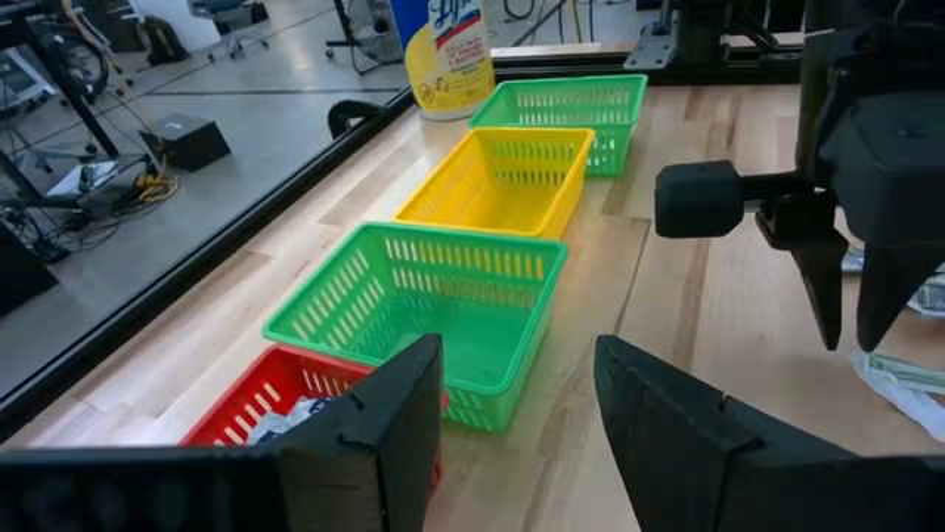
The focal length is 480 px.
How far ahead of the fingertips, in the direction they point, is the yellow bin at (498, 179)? 35.2cm
